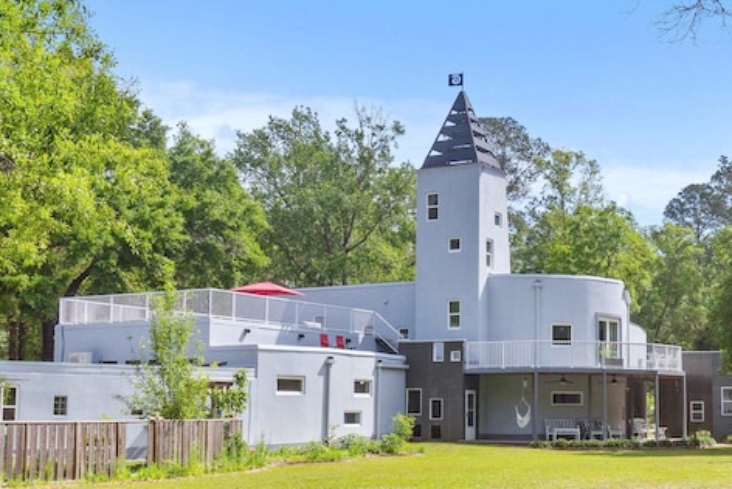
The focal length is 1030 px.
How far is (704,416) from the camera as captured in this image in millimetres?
41221

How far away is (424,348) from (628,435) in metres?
8.99

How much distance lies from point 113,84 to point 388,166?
27.0 metres

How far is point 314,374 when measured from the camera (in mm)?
29822

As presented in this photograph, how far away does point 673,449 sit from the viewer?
31.5 metres

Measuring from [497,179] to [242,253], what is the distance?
1091 centimetres

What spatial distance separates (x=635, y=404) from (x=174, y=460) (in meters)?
25.7

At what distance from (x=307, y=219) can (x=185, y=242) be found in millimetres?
11467

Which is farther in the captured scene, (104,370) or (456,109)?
(456,109)

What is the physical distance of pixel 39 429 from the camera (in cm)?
1701

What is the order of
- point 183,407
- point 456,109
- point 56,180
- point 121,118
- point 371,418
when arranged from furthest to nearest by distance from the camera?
point 456,109, point 371,418, point 121,118, point 183,407, point 56,180

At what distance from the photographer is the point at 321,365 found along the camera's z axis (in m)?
30.2

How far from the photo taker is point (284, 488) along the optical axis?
16118 mm

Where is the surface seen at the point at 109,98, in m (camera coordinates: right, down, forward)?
(-6.46, -3.68, 26.20)

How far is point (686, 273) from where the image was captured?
5314 cm

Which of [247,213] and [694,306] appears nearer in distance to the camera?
[247,213]

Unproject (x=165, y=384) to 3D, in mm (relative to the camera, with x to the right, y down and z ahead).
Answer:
(-4116, 2861, 21419)

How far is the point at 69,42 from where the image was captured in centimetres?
2134

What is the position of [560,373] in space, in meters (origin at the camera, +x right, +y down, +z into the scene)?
(6.44, 4.26, 33.99)

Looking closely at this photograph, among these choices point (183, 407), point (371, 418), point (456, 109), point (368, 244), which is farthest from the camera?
point (368, 244)

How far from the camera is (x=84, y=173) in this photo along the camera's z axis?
2044 cm

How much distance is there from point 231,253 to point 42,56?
20400mm
